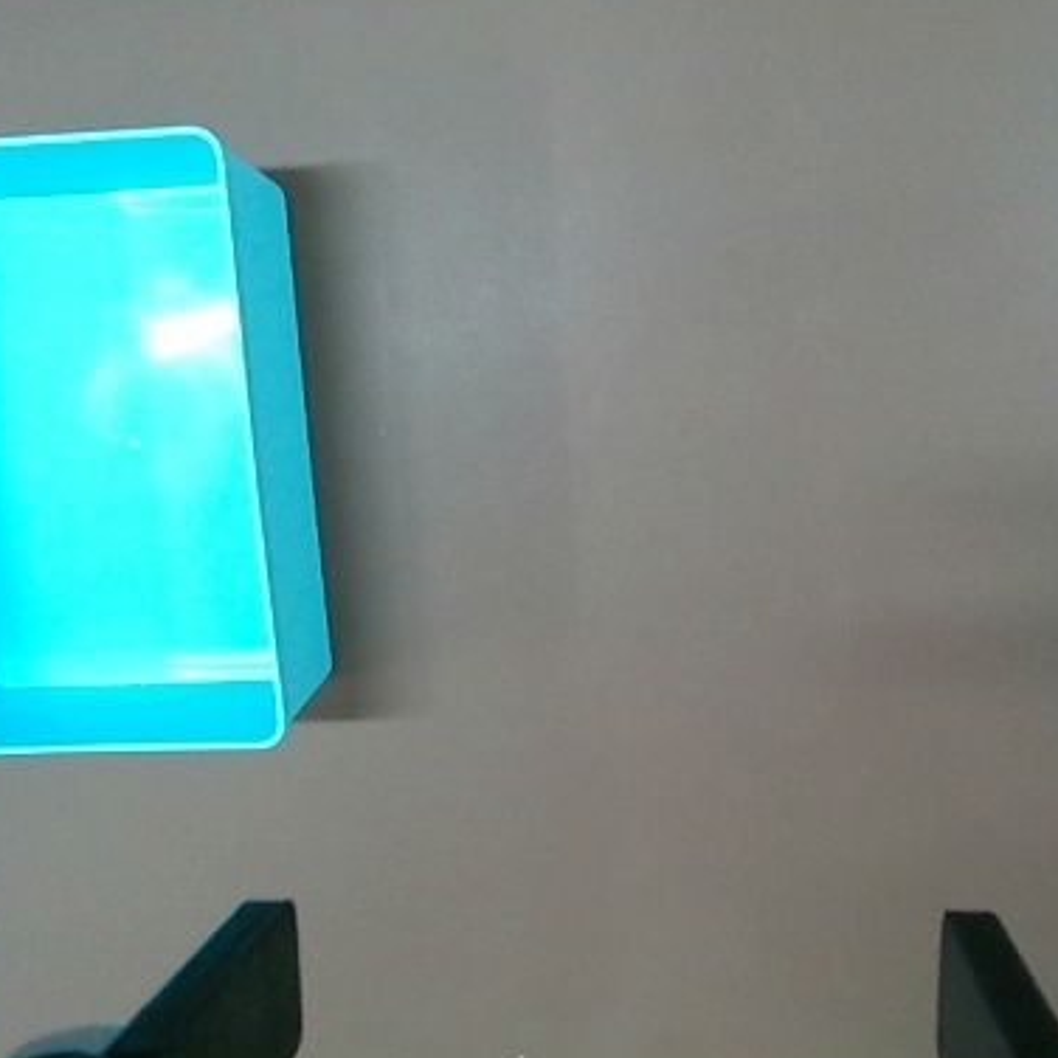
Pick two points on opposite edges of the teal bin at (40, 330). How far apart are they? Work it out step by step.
Physical size ≈ 32.9 cm
Edge pixels: (35, 136), (69, 748)
Apparent size = √((69 - 35)² + (748 - 136)²) = 613 px
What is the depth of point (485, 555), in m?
0.666
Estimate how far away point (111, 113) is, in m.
0.628
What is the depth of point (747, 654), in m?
0.670
